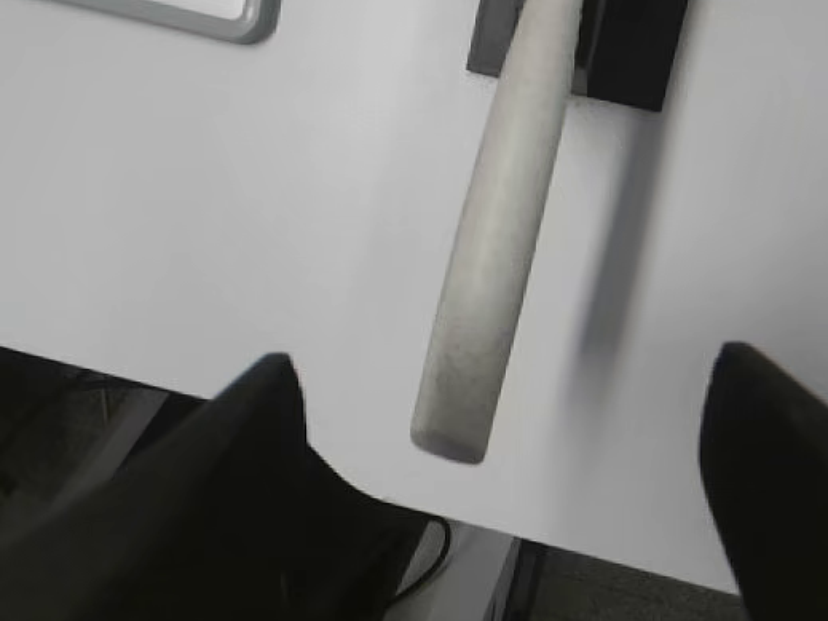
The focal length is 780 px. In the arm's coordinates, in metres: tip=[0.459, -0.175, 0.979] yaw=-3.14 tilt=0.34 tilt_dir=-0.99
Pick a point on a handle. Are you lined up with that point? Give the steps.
Handle: at (501, 216)
Where the gripper would land: (589, 237)
Offset right in the picture ≈ -0.010 m
Offset up in the picture ≈ 0.024 m
Picture right, in the arm's axes = (cos(yaw), sin(yaw)) = (cos(-3.14), sin(-3.14)) = (-1.000, -0.002)
Picture up, in the arm's axes = (-sin(yaw), cos(yaw)) = (0.002, -1.000)
Move = offset right × picture right + offset up × picture up = -0.010 × (-1.000, -0.002) + 0.024 × (0.002, -1.000) = (0.010, -0.024) m
Target = tip + move = (0.459, -0.175) + (0.010, -0.024) = (0.469, -0.199) m
Length of the move = √(0.010² + (-0.024)²) = 0.026 m
Lined up (within 0.02 m)? 0.026 ≥ 0.02, so no
